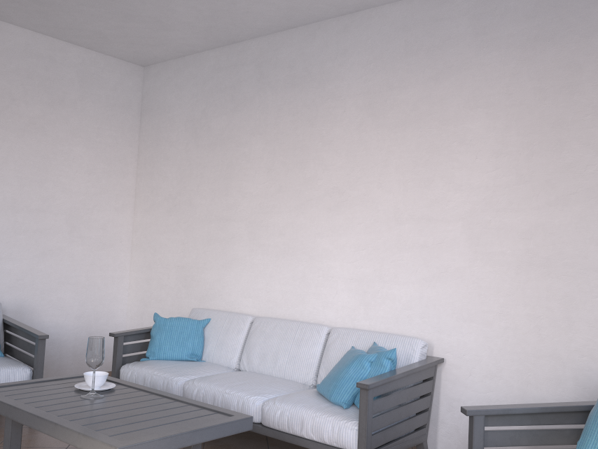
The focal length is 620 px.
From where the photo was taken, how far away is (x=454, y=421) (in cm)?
361

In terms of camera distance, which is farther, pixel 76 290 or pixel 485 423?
pixel 76 290

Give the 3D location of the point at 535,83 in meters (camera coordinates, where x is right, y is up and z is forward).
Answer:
(1.31, 0.78, 3.46)

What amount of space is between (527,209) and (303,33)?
2.13 metres

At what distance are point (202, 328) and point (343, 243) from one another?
1.25m

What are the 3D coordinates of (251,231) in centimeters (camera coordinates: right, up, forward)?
(-36, -5, 474)

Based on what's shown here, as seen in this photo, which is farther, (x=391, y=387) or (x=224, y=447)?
(x=224, y=447)

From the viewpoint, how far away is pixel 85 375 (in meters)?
3.14

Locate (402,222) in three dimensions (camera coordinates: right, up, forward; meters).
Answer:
(0.65, 0.01, 3.92)

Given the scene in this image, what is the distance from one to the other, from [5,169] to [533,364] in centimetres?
399

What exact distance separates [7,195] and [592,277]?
4121mm

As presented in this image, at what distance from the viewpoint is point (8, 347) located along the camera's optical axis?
451 cm

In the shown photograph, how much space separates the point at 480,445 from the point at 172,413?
1328 millimetres

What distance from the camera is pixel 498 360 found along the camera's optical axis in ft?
11.4

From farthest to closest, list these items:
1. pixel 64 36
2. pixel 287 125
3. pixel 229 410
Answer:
pixel 64 36, pixel 287 125, pixel 229 410

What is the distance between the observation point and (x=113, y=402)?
115 inches

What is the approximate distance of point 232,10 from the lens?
14.2ft

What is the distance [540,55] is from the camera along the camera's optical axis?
11.3 ft

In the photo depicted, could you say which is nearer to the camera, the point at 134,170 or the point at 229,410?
the point at 229,410

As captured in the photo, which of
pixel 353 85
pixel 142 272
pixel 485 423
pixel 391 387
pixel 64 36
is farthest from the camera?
pixel 142 272

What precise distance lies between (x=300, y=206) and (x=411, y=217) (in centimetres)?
90

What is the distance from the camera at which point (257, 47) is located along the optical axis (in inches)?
191

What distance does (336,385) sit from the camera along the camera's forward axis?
11.1 ft
